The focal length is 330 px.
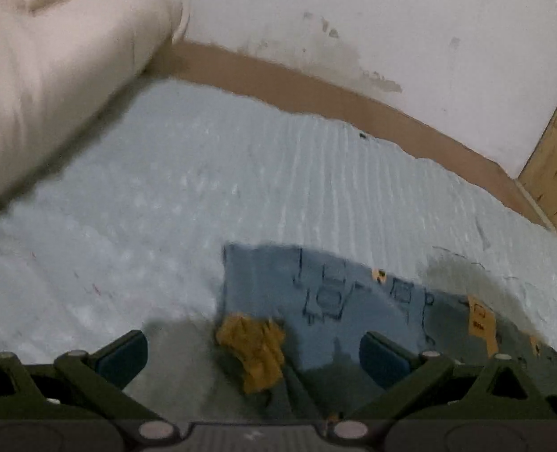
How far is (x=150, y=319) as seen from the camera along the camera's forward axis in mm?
193

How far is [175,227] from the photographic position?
26.8cm

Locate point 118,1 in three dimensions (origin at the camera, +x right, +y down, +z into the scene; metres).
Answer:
(-0.236, -0.356, 0.381)

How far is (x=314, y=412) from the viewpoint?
159 mm

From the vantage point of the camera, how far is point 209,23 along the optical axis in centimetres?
120.6

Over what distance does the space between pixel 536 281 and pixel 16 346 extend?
24.68 inches

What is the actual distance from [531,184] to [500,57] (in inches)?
23.32

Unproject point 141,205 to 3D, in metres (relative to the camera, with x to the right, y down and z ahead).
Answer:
(-0.122, -0.020, 0.280)

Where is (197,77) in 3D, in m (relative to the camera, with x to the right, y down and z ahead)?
(-0.210, -0.403, 0.808)

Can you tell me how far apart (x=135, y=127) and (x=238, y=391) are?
352 mm

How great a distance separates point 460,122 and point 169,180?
138.8 centimetres

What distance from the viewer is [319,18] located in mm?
1143

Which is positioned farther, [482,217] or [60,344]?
[482,217]

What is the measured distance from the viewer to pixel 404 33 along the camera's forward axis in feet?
3.647

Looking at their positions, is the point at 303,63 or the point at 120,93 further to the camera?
the point at 303,63

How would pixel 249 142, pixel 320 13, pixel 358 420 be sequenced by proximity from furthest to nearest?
pixel 320 13
pixel 249 142
pixel 358 420

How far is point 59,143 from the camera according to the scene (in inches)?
11.59

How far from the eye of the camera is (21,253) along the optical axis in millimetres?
191

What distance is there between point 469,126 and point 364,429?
5.106ft

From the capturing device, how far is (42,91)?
0.219 meters

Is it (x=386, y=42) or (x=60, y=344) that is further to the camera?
(x=386, y=42)

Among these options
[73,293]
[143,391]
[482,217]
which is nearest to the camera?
[143,391]

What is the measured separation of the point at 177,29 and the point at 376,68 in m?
0.873
